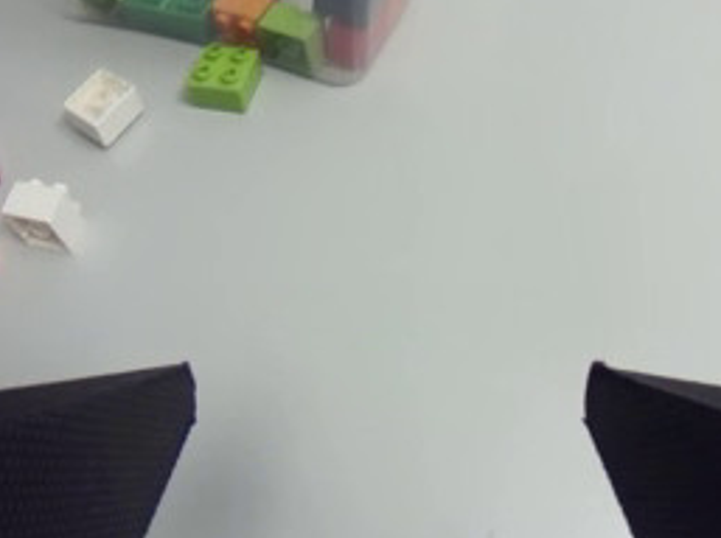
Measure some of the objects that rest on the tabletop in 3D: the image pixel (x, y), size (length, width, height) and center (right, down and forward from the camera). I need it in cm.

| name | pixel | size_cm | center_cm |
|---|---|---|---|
| white toy brick | [46, 217] | [3.9, 2.2, 3.0] | [-15.5, -2.2, 29.2] |
| white toy brick | [105, 105] | [4.2, 3.7, 2.2] | [-14.4, -8.5, 32.8] |

